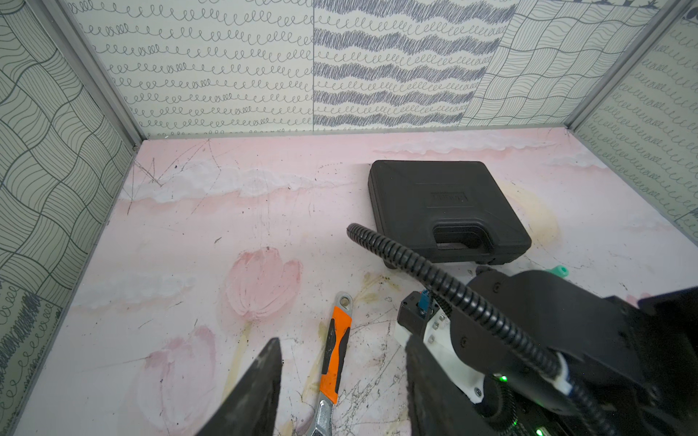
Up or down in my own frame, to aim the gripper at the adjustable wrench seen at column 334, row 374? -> down
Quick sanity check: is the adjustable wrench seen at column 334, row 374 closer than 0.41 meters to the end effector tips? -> yes
